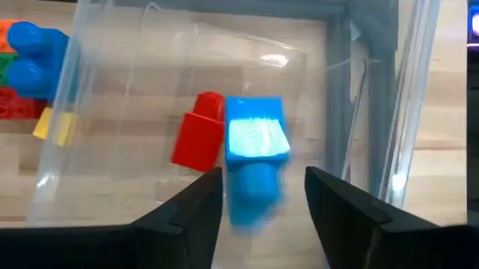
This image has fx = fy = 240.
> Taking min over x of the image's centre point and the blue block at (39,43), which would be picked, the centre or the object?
The object
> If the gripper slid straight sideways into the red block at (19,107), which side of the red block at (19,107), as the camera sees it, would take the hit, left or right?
Right
